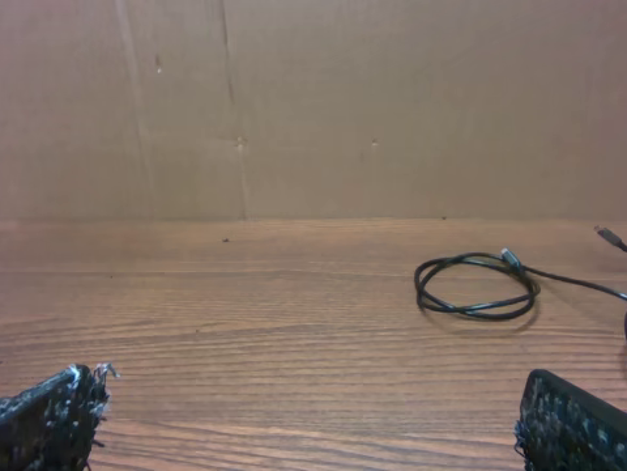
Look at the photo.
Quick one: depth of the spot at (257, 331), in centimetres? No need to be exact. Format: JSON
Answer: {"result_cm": 41}
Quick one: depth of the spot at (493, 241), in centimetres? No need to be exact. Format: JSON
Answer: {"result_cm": 55}
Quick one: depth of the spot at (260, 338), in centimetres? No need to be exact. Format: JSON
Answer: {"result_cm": 40}
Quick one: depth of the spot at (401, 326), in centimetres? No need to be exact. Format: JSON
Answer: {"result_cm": 40}
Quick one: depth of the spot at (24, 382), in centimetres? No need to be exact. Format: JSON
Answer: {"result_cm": 36}
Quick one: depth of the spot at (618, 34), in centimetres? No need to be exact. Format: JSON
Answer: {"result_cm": 50}
